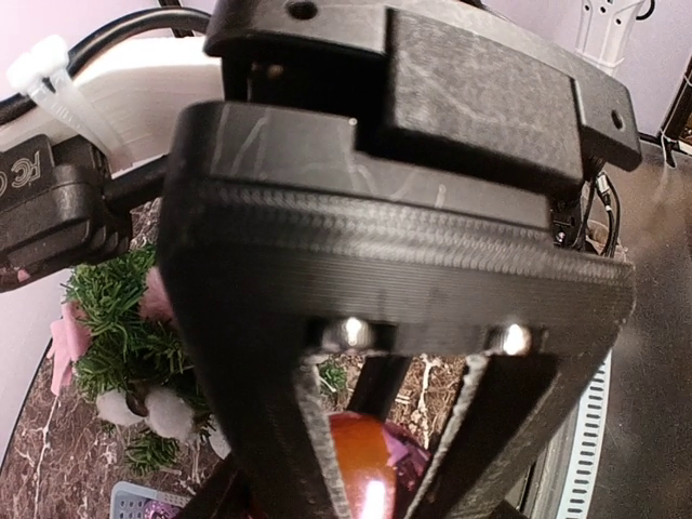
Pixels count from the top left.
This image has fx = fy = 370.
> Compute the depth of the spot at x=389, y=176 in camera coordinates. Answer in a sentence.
The distance from the camera to the spot at x=389, y=176 is 3.9 cm.
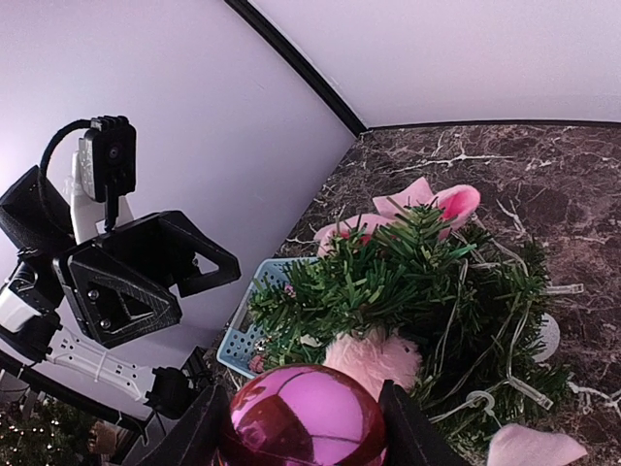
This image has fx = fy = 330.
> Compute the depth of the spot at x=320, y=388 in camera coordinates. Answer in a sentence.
The distance from the camera to the spot at x=320, y=388 is 7.4 cm.
